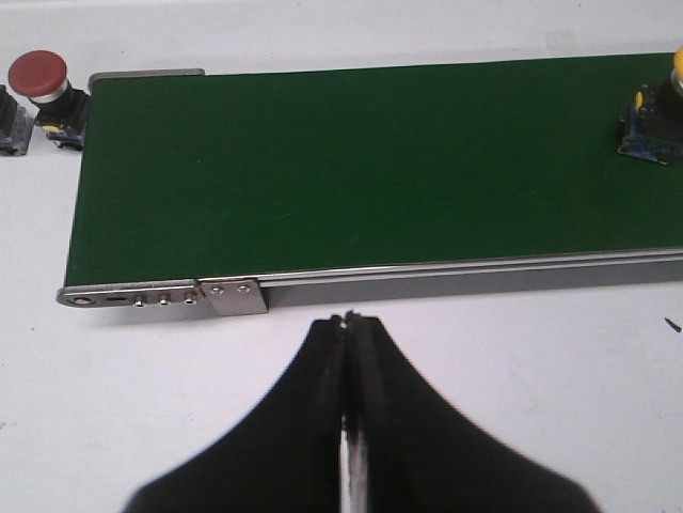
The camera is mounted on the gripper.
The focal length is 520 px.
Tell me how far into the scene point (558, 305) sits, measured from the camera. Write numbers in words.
thirty-eight centimetres
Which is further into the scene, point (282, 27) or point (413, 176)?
point (282, 27)
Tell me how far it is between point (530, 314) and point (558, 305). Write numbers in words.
two centimetres
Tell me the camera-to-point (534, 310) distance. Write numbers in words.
thirty-seven centimetres
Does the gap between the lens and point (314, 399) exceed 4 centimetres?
yes
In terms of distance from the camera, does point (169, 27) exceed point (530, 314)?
yes
